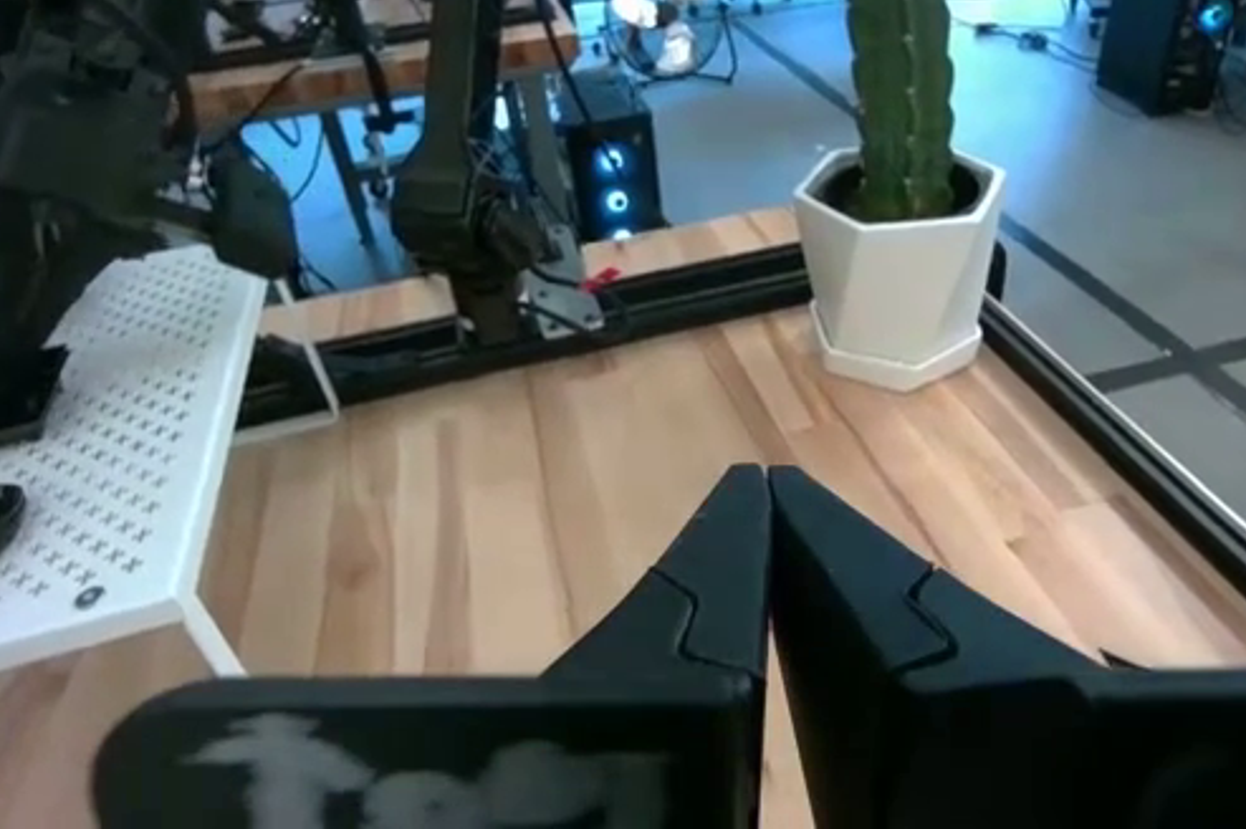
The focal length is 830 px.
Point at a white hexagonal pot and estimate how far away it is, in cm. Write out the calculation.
Position in the image: (895, 271)
Opposite edges: (806, 267), (985, 275)
Size in the image = sqrt((985 - 806)^2 + (275 - 267)^2) = 179 px
Physical size ≈ 12.3 cm
Depth = focal length * physical size / size in the image = 830 * 12.3 / 179 = 57.0 cm
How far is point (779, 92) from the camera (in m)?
3.68
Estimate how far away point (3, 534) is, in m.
0.32
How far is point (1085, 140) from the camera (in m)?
3.03
